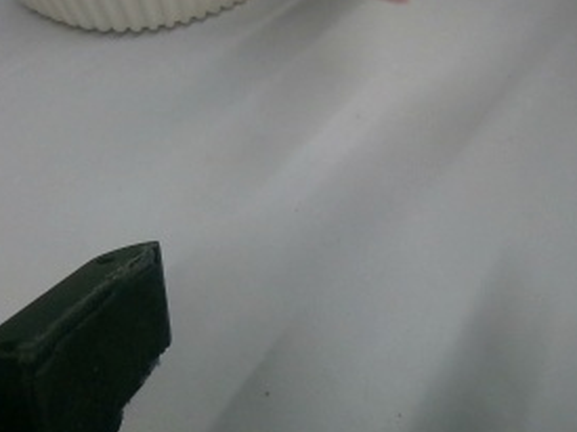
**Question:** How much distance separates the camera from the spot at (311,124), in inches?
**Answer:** 7.2 inches or so.

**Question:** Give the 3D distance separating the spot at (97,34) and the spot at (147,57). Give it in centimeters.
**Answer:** 3.0 centimeters or so.

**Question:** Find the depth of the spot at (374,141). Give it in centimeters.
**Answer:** About 17.5 centimeters.

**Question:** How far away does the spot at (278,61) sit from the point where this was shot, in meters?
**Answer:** The spot at (278,61) sits about 0.206 meters away.

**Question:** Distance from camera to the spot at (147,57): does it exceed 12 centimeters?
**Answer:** Yes.

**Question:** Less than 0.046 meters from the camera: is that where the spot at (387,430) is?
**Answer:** No.

